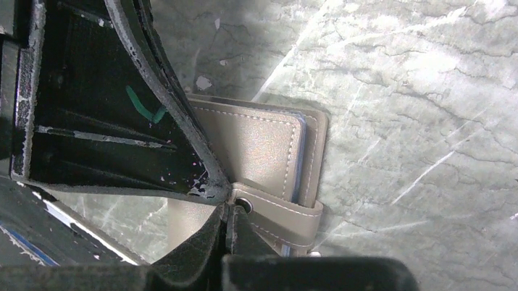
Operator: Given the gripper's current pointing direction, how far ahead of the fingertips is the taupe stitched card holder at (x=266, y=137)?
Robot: Looks like 1.9 centimeters.
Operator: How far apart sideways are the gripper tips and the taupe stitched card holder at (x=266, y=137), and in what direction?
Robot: From here, 1.6 centimeters to the right.
